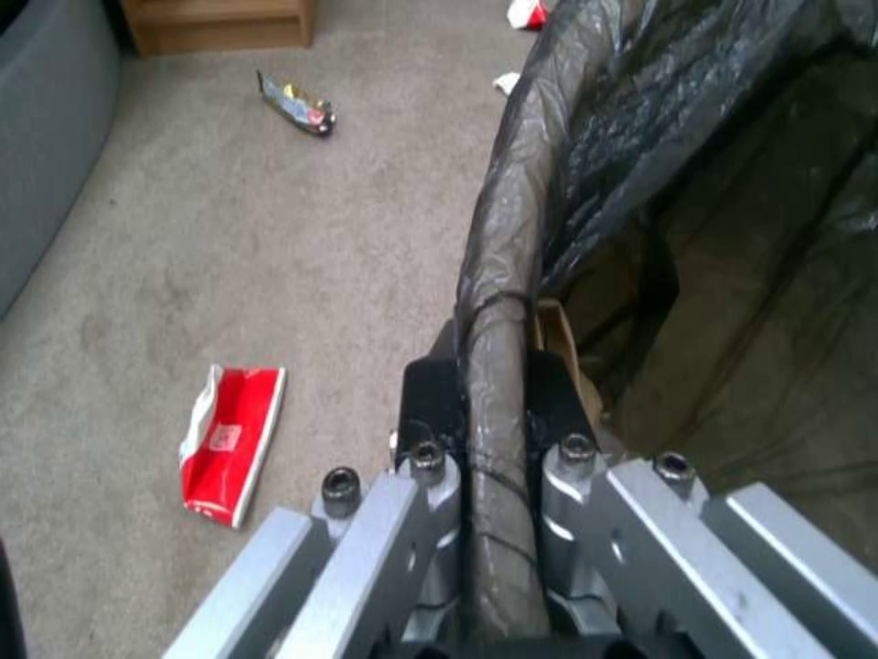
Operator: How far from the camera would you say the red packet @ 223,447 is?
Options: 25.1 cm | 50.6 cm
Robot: 50.6 cm
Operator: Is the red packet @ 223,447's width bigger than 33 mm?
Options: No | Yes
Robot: Yes
